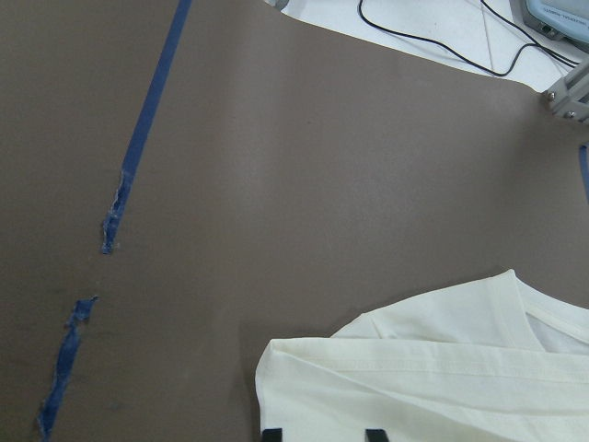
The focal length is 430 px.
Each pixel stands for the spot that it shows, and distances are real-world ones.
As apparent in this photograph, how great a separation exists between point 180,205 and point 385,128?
0.188 m

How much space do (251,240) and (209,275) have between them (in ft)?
0.124

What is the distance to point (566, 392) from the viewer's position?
0.303 meters

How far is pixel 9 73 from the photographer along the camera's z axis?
0.977 ft

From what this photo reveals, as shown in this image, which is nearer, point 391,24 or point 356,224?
point 356,224

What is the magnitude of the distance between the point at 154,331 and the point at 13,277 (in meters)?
0.085

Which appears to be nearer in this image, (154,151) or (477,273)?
(154,151)

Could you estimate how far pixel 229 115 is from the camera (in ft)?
1.089

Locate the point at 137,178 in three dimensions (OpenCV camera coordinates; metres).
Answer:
(-0.106, -0.031, 0.289)

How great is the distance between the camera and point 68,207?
0.268 meters

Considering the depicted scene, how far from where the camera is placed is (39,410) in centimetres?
21.9

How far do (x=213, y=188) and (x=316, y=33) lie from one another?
0.644ft

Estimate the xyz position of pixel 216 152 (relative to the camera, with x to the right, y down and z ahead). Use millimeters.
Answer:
(-57, -52, 314)

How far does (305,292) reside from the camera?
11.23 inches

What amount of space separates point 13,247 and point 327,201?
0.205m

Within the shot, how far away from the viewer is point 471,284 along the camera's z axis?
0.323 metres

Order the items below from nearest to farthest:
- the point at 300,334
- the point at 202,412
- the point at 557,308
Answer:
the point at 202,412, the point at 300,334, the point at 557,308

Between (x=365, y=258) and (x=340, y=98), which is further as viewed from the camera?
(x=340, y=98)

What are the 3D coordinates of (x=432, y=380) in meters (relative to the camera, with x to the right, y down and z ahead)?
(0.090, 0.103, 0.280)

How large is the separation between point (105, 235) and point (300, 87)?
200 mm

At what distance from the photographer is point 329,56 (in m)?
0.390

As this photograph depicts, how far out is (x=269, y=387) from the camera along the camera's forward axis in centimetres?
24.8

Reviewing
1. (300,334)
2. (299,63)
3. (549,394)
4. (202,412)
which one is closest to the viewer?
(202,412)
